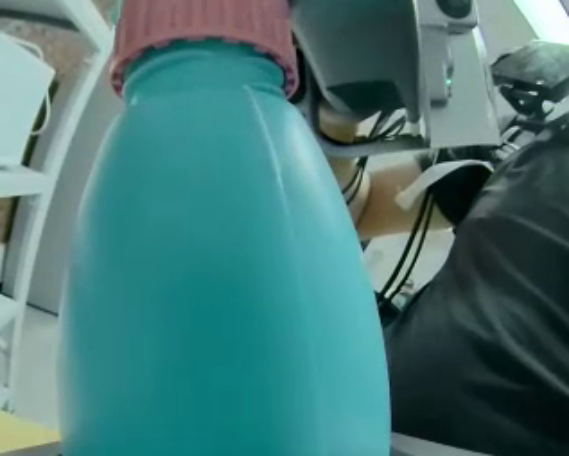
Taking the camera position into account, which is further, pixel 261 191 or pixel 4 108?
pixel 4 108

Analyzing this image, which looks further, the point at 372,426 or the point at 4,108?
the point at 4,108

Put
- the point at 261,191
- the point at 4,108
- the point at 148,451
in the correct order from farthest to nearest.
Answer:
the point at 4,108 > the point at 261,191 > the point at 148,451

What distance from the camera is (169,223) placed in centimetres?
5.5

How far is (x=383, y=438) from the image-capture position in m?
0.06

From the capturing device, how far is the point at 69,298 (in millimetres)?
54

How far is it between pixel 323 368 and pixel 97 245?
0.194ft

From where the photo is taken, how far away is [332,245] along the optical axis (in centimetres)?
6.7

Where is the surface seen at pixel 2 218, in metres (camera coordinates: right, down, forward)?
(-1.701, -0.186, 1.168)

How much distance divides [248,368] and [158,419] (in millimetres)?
21

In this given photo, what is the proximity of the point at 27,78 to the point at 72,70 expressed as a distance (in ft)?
4.13

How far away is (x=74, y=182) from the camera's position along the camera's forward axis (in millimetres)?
1327

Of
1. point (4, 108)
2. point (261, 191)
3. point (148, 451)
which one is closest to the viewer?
point (148, 451)

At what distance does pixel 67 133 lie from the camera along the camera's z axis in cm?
62.3

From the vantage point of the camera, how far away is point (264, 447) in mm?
41

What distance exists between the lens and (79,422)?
4.0cm

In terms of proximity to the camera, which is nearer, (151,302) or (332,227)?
(151,302)

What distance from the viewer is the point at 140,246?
0.174 ft

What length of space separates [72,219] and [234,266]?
1783mm

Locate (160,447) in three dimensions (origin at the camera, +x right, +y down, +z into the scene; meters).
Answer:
(-0.023, 0.042, 0.037)

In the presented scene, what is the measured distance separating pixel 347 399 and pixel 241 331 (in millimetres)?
28

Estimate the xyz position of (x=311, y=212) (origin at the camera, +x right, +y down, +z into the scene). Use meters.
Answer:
(0.006, -0.004, 0.067)

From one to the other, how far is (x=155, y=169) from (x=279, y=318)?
0.147 ft
